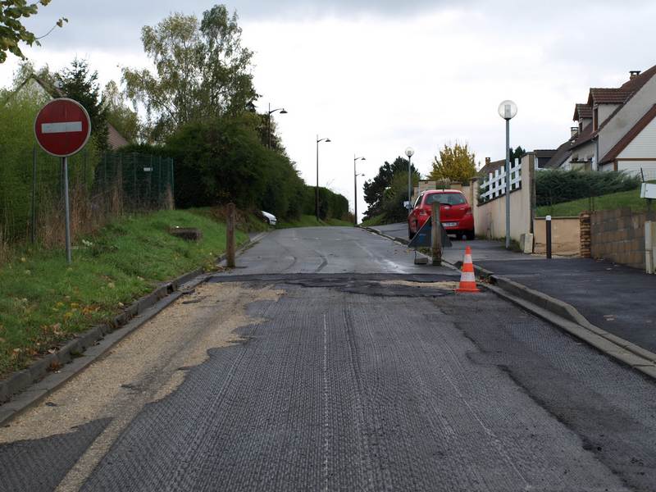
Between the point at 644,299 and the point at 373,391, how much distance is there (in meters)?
5.71

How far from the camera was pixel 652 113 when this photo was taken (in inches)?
1641

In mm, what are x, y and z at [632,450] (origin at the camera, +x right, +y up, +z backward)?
(1867, -1254, -4578)

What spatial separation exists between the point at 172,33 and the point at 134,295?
158ft

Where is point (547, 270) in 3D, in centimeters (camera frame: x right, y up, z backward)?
(417, -46, -1420)

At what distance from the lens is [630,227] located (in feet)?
47.8

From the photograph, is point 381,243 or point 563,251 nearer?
point 563,251

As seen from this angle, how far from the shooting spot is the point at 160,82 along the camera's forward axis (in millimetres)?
54969

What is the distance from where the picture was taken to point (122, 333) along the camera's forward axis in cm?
873

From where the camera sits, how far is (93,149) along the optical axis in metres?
18.1

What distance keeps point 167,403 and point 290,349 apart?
2043mm

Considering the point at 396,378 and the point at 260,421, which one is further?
the point at 396,378

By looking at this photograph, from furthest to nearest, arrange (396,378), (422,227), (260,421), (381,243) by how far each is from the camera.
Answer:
(381,243)
(422,227)
(396,378)
(260,421)

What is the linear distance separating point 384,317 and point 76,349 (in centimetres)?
377

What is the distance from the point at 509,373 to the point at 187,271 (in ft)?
30.9

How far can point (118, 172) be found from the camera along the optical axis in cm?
2061

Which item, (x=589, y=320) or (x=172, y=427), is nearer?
(x=172, y=427)

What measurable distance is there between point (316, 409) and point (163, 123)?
52.5 meters

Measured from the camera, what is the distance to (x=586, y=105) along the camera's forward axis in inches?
1946

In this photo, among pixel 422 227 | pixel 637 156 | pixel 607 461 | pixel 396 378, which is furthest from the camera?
pixel 637 156

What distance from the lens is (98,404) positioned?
582 cm

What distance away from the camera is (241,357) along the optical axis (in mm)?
7332

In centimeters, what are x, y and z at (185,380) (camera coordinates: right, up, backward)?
(-123, -116, -645)
